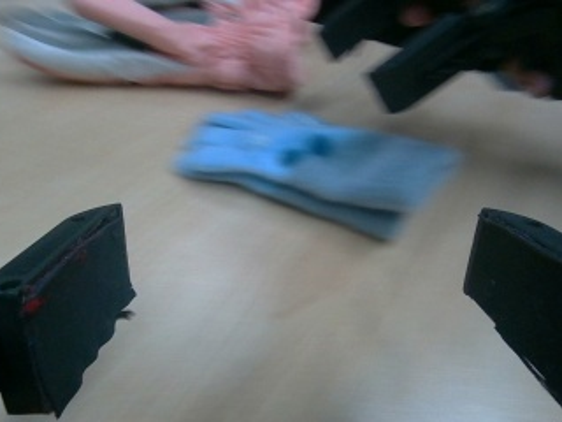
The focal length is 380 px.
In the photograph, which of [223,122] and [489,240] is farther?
[223,122]

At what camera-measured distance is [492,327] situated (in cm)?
15.9

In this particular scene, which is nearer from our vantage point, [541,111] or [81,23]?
[81,23]

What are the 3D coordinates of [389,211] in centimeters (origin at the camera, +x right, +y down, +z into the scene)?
(5.1, 0.0, 18.3)

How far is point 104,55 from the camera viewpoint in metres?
0.255

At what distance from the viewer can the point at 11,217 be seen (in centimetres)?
16.6

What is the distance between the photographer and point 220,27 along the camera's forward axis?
0.917 feet

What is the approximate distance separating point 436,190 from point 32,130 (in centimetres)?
24.2

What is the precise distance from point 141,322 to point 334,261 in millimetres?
86

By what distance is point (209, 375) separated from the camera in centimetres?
12.7

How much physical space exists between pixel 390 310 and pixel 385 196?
2.00 inches

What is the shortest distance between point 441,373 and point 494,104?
282mm

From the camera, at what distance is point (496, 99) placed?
35.1 cm

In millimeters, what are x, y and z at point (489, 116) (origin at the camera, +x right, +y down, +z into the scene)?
(170, -77, 320)

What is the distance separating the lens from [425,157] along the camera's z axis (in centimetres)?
19.6

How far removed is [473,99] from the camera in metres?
0.344

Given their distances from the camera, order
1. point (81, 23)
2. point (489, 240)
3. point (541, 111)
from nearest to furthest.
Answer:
point (489, 240)
point (81, 23)
point (541, 111)

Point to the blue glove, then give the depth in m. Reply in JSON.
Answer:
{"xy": [320, 166], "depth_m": 0.193}
